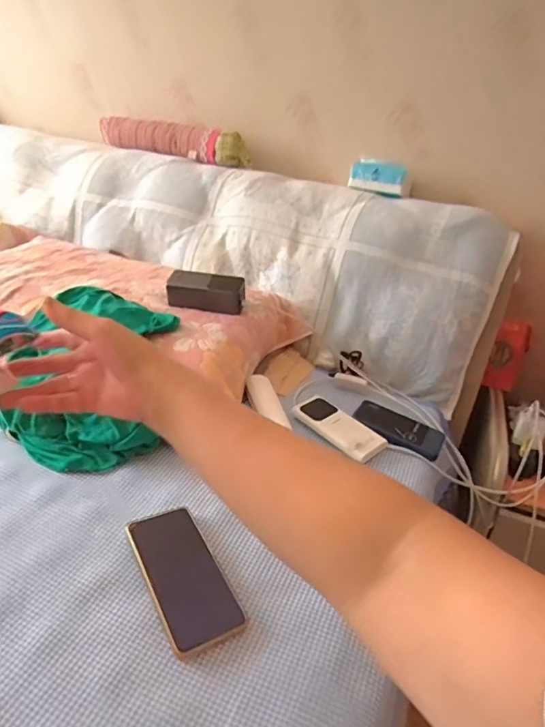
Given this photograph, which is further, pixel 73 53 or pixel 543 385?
pixel 73 53

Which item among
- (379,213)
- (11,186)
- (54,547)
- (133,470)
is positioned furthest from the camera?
(11,186)

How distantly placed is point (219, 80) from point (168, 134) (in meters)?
0.193

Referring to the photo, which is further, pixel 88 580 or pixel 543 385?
pixel 543 385

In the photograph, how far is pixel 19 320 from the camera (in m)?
0.397

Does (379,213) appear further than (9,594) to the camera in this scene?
Yes

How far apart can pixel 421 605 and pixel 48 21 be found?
1.528 meters

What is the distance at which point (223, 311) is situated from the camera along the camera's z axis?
82.5 centimetres

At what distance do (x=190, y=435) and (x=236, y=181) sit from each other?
2.635 ft

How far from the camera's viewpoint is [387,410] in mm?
835

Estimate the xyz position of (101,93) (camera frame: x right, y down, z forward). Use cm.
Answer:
(-45.0, -70.8, 126.8)

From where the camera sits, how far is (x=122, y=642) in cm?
46.5

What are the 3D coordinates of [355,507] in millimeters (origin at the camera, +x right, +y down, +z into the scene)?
(53, 91, 306)

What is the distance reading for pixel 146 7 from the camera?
118.3 cm

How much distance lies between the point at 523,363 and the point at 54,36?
1426mm

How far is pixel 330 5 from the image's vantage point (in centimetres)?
102.0

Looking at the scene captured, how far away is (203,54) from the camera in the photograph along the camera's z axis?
1170 mm

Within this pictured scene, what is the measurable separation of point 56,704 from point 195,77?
126.7cm

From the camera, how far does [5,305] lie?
2.617 feet

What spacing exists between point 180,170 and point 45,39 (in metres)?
0.586

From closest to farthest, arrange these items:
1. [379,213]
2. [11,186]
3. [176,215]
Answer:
[379,213] → [176,215] → [11,186]

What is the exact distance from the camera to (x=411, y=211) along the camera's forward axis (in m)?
0.934

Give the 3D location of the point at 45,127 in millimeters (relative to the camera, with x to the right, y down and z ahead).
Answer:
(-650, -676, 1386)
